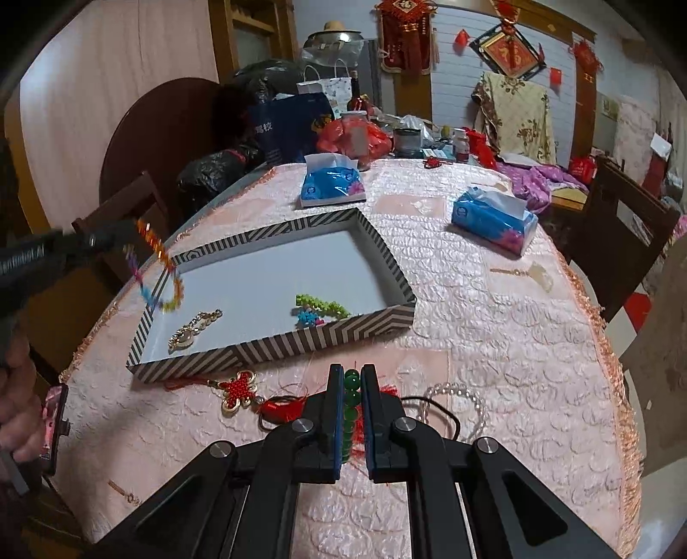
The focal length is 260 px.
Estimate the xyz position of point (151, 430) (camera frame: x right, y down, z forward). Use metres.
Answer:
(-0.205, 0.132, 0.201)

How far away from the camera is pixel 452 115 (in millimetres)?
2019

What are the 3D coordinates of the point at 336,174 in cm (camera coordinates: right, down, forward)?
(-1.9, -26.6, 49.1)

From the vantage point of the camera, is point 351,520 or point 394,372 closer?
point 351,520

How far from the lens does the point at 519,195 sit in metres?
1.34

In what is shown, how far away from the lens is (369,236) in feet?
1.21

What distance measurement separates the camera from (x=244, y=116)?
41.13 inches

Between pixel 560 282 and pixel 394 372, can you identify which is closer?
pixel 394 372

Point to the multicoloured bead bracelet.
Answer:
(157,275)

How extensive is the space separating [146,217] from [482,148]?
6.032 ft

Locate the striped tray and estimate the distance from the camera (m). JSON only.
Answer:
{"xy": [275, 346], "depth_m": 0.243}

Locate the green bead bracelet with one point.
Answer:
(351,387)

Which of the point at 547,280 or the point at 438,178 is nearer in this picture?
the point at 547,280

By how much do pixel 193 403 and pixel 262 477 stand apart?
0.23 metres

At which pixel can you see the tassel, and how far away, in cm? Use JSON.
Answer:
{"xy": [281, 406], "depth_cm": 21.2}

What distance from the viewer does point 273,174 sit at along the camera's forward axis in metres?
0.73

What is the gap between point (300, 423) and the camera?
0.08m

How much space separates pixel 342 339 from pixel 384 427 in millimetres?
183

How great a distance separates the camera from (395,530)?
137 mm

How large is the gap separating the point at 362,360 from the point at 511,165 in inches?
98.56

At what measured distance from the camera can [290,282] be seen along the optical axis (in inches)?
13.42
